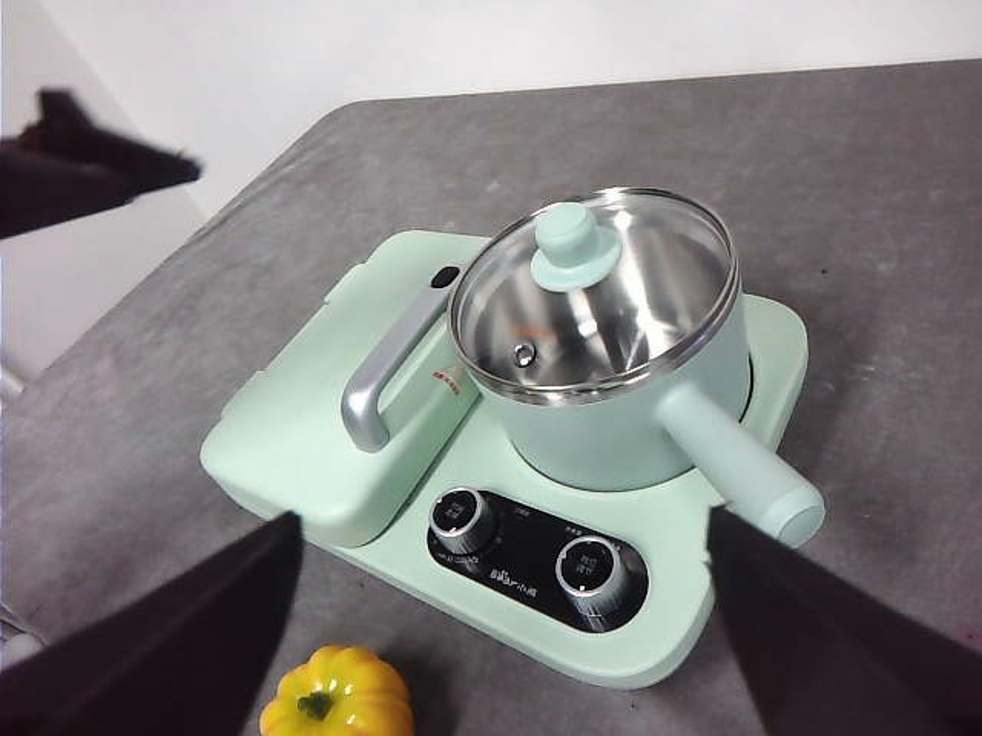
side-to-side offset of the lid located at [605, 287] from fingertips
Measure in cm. 5.1 cm right
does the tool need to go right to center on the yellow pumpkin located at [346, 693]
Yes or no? no
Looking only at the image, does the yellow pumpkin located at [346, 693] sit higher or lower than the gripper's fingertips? lower
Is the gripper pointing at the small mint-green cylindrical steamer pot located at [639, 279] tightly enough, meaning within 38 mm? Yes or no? no
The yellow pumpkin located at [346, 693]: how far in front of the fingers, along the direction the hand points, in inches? 6.9 in
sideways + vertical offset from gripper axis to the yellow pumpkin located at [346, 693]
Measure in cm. 8.3 cm left; 22.2 cm down
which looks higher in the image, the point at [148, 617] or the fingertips the fingertips
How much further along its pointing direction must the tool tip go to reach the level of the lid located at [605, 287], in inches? 9.3 in
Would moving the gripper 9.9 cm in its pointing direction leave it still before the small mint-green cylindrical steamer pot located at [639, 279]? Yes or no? yes
